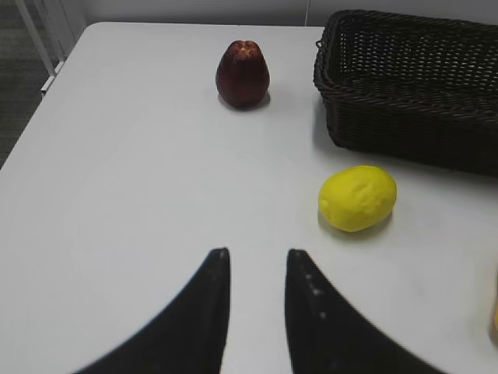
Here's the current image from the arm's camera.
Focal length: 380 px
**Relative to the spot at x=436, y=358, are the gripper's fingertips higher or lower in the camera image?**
Higher.

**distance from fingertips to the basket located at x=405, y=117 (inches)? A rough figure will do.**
13 inches.

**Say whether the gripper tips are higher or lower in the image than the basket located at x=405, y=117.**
Lower.

